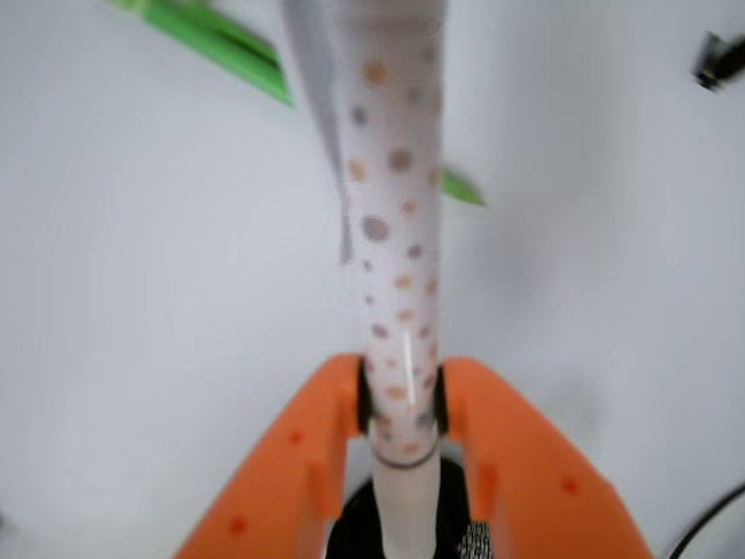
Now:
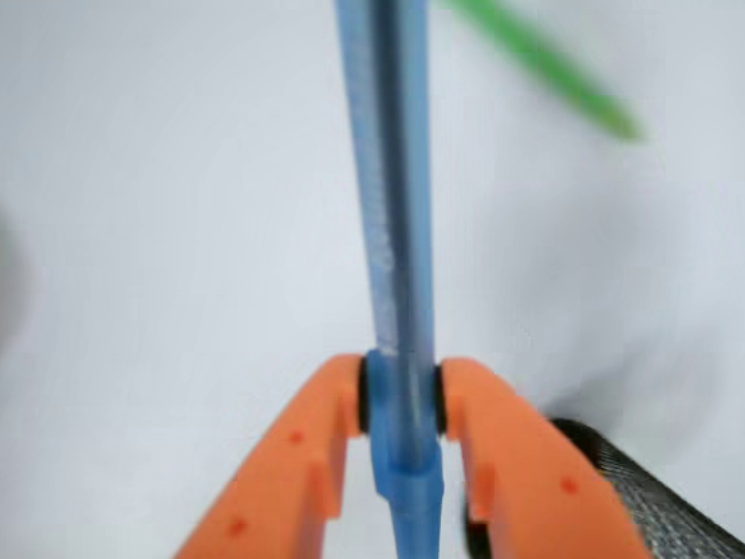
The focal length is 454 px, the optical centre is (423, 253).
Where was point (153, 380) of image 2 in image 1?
[2, 417]
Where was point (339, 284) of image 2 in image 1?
[213, 324]
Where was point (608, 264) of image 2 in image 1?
[526, 302]
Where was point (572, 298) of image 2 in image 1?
[484, 335]
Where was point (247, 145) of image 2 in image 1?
[97, 181]
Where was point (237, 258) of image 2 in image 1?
[90, 297]
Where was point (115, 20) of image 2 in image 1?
out of view
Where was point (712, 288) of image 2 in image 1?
[641, 325]
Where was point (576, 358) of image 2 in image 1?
hidden
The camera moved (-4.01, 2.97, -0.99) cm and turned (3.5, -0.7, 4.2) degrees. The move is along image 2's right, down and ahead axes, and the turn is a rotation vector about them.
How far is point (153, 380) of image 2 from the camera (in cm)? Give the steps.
Same point in image 1: (2, 417)
Lens distortion: small
With the camera's turn undone = (2, 417) rotated by (-3.5, 0.7, -4.2) degrees = (16, 478)
Disparity in x = 16 - 153 = -137 px
Pixels from centre = 16 - 423 = -407 px
Depth = (focal length · move right - pixels from centre · move ahead) / disparity = (454 · (-4.01) - (-407) · (-0.99)) / (-137) = (-1820.54 - 402.93) / (-137) = -2223.47 / (-137) = 16.2 cm
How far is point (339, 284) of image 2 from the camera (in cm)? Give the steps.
Same point in image 1: (213, 324)
Lens distortion: small
With the camera's turn undone = (213, 324) rotated by (-3.5, 0.7, -4.2) degrees = (224, 367)
Disparity in x = 224 - 339 = -115 px
Pixels from centre = 224 - 423 = -199 px
Depth = (focal length · move right - pixels from centre · move ahead) / disparity = (454 · (-4.01) - (-199) · (-0.99)) / (-115) = (-1820.54 - 197.01) / (-115) = -2017.55 / (-115) = 17.5 cm
